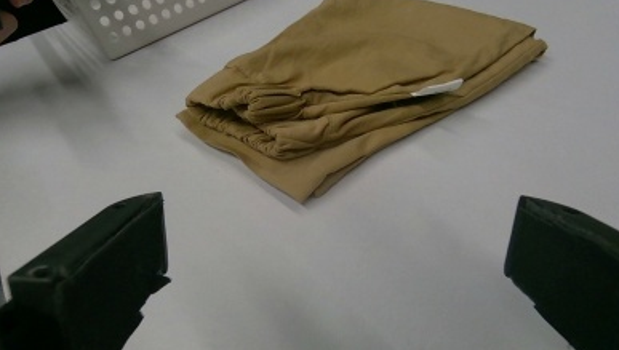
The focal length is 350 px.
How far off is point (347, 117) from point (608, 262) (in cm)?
15.9

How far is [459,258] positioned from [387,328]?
48 mm

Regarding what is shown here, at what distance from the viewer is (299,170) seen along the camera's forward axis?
0.20 meters

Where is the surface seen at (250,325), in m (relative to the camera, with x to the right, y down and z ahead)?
(-0.027, 0.068, 0.155)

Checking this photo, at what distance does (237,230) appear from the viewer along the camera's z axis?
7.54 inches

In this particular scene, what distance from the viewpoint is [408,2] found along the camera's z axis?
305 mm

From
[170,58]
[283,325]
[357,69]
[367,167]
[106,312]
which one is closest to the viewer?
[106,312]

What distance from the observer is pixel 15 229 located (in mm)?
215

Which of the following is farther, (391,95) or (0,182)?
(0,182)

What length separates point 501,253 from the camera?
16.2cm

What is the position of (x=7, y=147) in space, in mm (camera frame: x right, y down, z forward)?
(-249, -22, 278)

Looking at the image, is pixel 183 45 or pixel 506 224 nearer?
pixel 506 224

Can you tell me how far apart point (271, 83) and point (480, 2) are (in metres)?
0.23

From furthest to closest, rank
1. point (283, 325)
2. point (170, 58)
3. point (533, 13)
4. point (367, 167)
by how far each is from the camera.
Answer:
1. point (170, 58)
2. point (533, 13)
3. point (367, 167)
4. point (283, 325)

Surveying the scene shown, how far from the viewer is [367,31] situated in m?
0.30

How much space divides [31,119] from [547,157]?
40.0 centimetres

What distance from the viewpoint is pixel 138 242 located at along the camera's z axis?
0.241 ft

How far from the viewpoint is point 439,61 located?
239mm

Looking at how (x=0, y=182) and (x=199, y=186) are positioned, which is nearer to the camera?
(x=199, y=186)

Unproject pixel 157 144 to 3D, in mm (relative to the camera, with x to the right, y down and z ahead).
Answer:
(-112, -22, 253)

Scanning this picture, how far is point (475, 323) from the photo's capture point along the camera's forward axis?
143mm

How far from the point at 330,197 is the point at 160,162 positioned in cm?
12.4

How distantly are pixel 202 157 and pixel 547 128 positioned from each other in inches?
8.61
